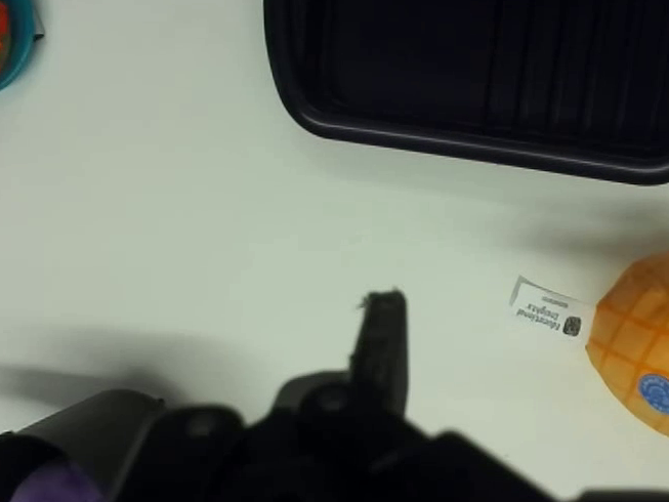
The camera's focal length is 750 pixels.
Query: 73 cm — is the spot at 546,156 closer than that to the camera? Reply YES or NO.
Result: YES
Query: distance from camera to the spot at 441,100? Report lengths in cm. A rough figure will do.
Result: Its depth is about 42 cm.
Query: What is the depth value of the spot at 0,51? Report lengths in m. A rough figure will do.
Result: Its depth is about 0.52 m.
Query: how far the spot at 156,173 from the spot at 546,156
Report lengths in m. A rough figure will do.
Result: Close to 0.26 m.
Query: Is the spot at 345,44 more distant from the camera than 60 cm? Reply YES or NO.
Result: NO
